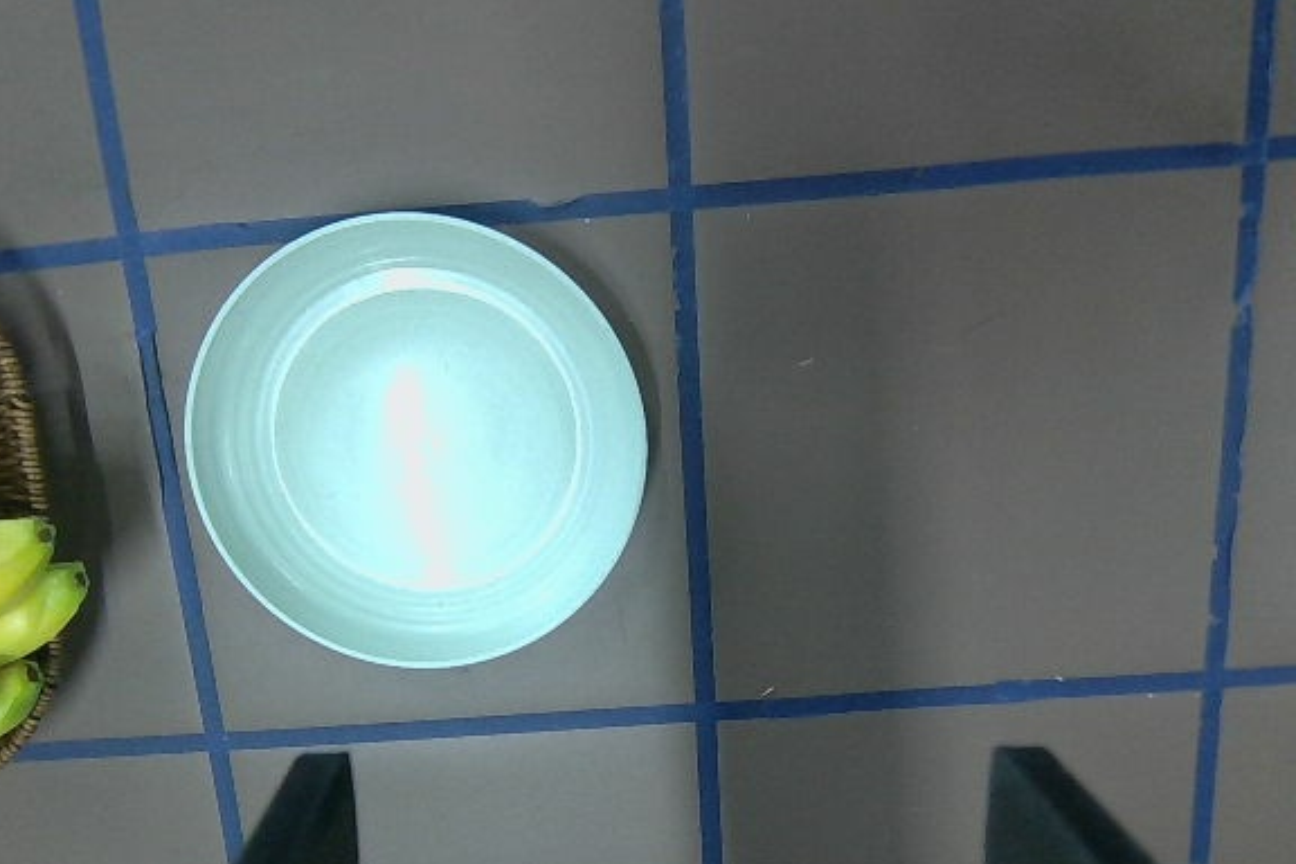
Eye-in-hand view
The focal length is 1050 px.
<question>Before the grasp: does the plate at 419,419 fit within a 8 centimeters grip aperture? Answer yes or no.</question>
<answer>No.</answer>
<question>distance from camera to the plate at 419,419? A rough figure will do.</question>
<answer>About 46 centimeters.</answer>
